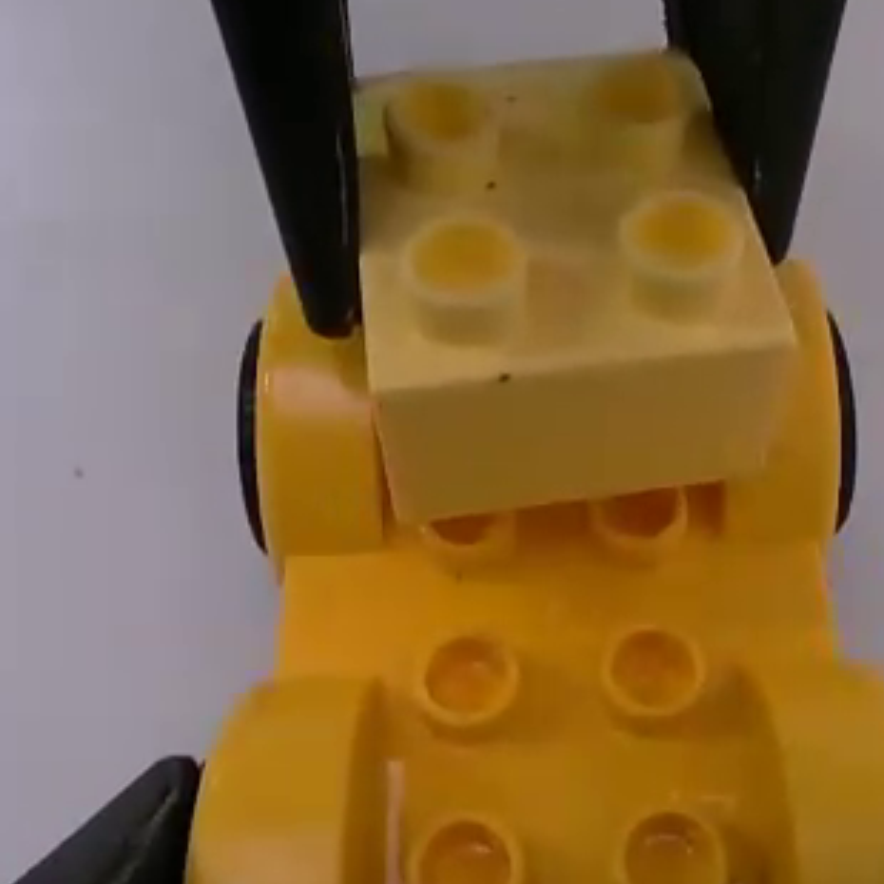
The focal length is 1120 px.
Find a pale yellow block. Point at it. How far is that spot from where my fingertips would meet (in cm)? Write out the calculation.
Where the fingertips would meet: at (576, 819), depth ~ 9.5 cm
Pale yellow block: at (580, 337), depth ~ 8.8 cm
Ahead = object depth - fingertip depth = 8.8 - 9.5 = -0.7 cm
Right of the fingertips ~ 0.0 cm
Down from the fingertips ~ -4.0 cm
Total distance = sqrt(ahead**2 + right**2 + down**2) = sqrt((-0.7)**2 + 0.0**2 + (-4.0)**2) = 4.1 cm
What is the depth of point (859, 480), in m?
0.134
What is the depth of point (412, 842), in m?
0.093
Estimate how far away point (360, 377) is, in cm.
10.4
